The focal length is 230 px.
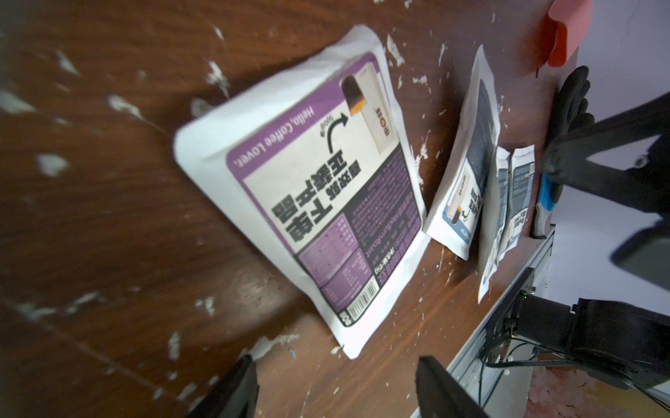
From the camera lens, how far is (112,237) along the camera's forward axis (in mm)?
64

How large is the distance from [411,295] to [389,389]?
0.067m

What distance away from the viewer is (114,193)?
2.49 inches

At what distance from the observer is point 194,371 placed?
0.082 meters

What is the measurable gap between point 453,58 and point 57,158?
0.668 ft

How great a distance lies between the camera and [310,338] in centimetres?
11.5

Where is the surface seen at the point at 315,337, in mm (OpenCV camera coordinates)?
(-10, 51, 117)

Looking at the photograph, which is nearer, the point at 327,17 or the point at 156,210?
the point at 156,210

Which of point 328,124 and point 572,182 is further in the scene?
point 572,182

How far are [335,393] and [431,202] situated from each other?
13.1 centimetres

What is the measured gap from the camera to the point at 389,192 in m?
0.125

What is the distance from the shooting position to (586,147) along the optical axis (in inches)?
4.21

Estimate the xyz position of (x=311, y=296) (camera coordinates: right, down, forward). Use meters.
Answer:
(-0.011, 0.028, 0.103)

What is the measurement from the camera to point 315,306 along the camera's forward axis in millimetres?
114

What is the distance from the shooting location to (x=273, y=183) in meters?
0.080

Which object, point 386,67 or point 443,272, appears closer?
point 386,67

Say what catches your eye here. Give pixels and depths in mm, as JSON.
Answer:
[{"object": "purple pouch", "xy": [308, 188], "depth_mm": 89}]

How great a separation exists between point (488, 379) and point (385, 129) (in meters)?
0.401
